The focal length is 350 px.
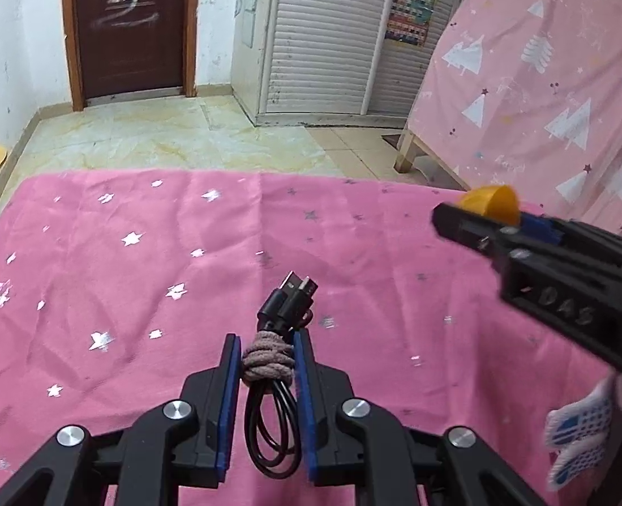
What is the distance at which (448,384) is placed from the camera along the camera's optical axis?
187 mm

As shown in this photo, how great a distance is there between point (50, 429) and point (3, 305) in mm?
92

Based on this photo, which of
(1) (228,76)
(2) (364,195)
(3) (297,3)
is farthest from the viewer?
(1) (228,76)

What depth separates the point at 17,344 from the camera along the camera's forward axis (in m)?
0.139

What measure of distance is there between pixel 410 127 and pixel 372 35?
682 mm

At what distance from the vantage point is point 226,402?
8.0 cm

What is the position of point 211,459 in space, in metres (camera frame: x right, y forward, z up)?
(-0.020, 0.062, -0.044)

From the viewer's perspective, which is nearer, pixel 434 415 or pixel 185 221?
pixel 434 415

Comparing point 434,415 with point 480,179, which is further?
point 480,179

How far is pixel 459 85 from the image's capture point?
4.608 feet

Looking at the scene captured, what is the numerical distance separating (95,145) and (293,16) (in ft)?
4.320

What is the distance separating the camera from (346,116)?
2.188 m

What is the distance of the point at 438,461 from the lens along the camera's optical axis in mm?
66

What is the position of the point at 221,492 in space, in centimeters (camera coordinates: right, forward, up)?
(-3.6, 12.3, -10.5)

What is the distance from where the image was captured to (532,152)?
1177 millimetres

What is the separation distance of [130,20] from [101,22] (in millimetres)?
205

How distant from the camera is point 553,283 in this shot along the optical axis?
0.093 meters

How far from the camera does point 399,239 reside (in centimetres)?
27.1

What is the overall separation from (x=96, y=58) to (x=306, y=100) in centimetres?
148.0

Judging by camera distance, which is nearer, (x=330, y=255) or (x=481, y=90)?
(x=330, y=255)

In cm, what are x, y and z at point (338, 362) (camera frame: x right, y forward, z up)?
(1.6, 18.4, -6.0)

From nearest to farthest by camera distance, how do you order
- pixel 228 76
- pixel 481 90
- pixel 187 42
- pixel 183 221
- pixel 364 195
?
1. pixel 183 221
2. pixel 364 195
3. pixel 481 90
4. pixel 187 42
5. pixel 228 76

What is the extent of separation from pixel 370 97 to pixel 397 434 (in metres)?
2.383
